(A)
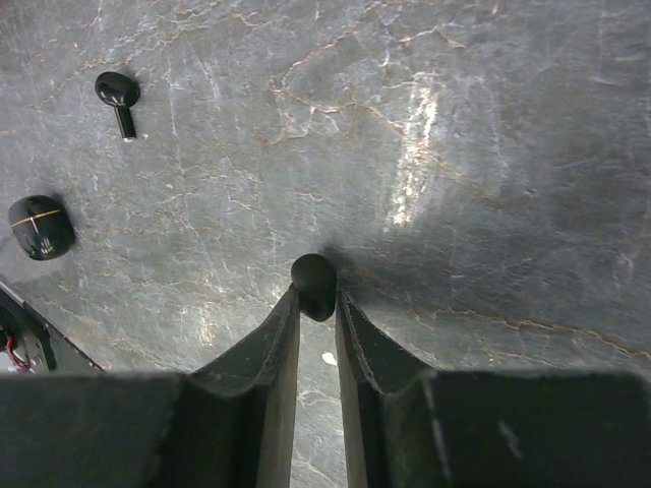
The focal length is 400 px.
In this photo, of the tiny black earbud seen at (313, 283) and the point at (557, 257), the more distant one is the tiny black earbud seen at (313, 283).
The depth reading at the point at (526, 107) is 9.9 cm.
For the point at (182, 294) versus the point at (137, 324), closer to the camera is the point at (182, 294).
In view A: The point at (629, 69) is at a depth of 8.6 cm.
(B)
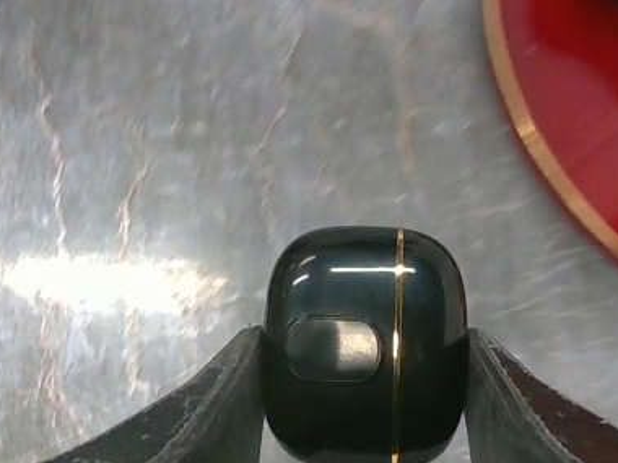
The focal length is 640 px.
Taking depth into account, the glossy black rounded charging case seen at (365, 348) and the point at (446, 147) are 18.5 cm apart.
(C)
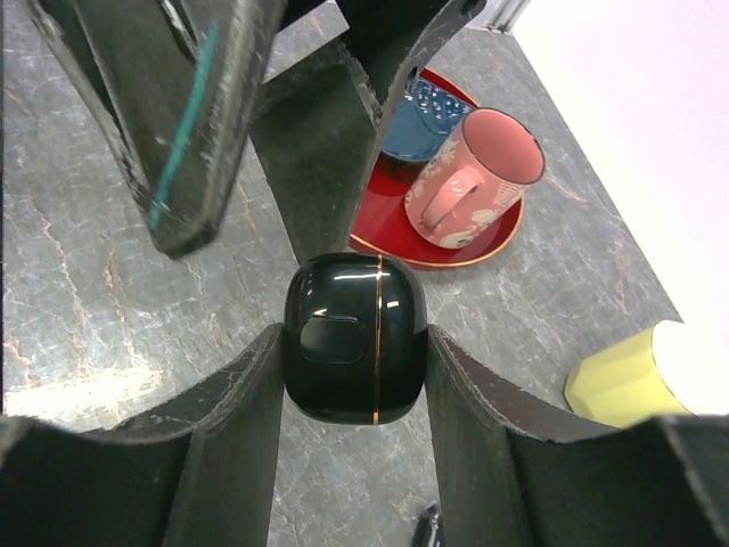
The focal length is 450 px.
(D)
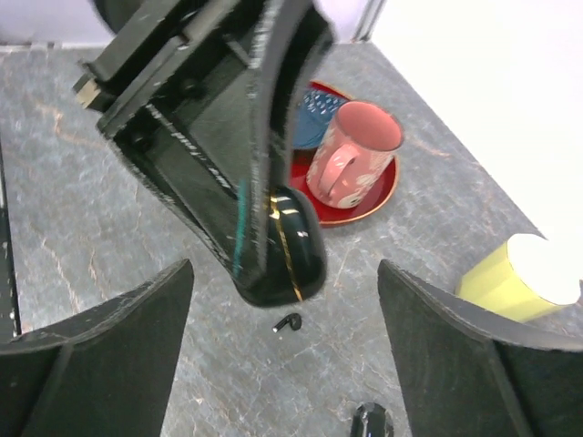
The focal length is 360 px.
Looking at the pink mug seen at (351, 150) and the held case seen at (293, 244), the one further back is the pink mug.
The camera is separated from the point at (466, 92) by 67.1 cm.
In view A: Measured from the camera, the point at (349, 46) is 12.0 cm away.
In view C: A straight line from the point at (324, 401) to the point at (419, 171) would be 39.2 cm long.
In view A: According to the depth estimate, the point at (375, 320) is 14.9 cm from the camera.
